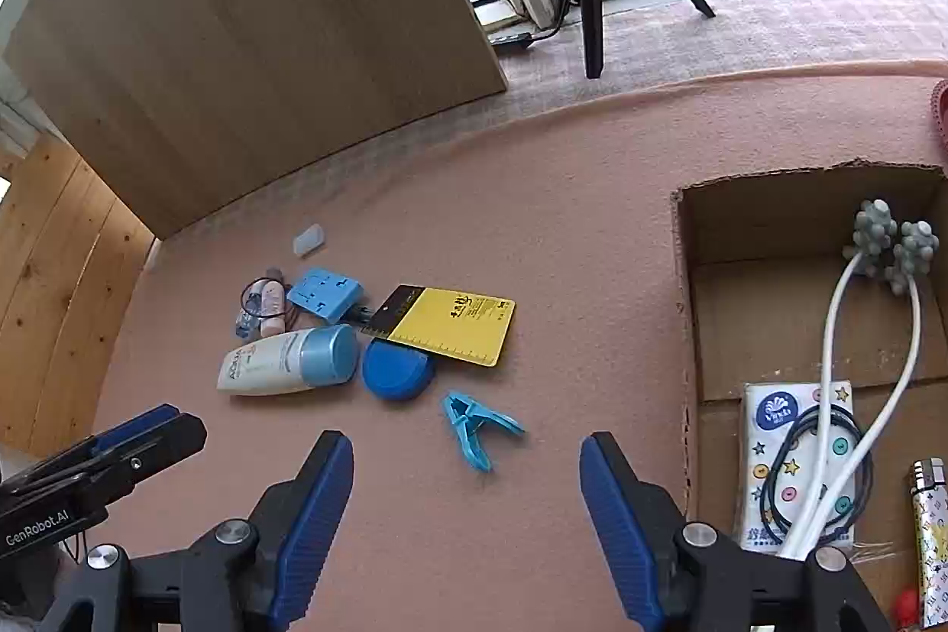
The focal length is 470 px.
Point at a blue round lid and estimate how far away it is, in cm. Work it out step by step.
Pixel: (398, 371)
Opposite edges: (388, 402), (404, 346)
Size in the image = √((404 - 388)² + (402 - 346)²) = 58 px
Real size ≈ 3.6 cm
Depth = focal length · real size / size in the image = 470 · 3.6 / 58 = 29.2 cm
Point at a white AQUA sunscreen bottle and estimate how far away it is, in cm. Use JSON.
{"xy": [286, 364], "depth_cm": 30.9}
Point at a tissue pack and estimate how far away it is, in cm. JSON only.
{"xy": [773, 442], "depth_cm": 16.0}
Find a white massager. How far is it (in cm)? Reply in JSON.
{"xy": [828, 349], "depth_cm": 16.1}
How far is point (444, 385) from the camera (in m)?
0.280
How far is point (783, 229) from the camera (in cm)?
19.7
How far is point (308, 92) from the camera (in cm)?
40.0
